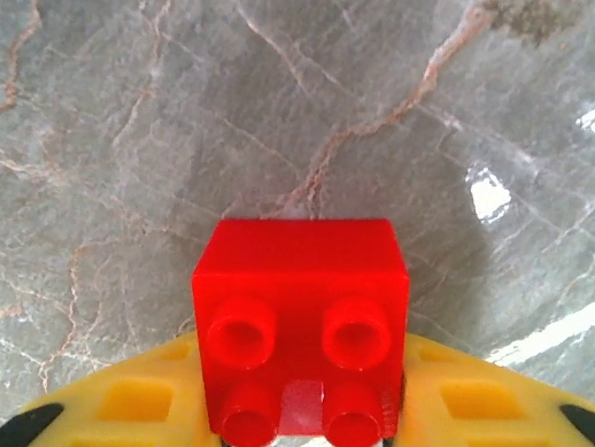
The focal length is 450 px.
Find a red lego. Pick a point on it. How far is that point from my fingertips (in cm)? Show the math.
Where the fingertips would meet: pixel (310, 354), depth ≈ 9.3 cm
Red lego: pixel (300, 299), depth ≈ 6.5 cm
Forward = object depth − fingertip depth = 6.5 − 9.3 = -2.8 cm
Right of the fingertips ≈ -0.2 cm
Down from the fingertips ≈ -1.9 cm
Total distance = √(forward² + right² + down²) = √((-2.8)² + (-0.2)² + (-1.9)²) = 3.4 cm
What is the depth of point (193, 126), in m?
0.076
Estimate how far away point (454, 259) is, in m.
0.084
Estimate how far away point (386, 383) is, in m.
0.069
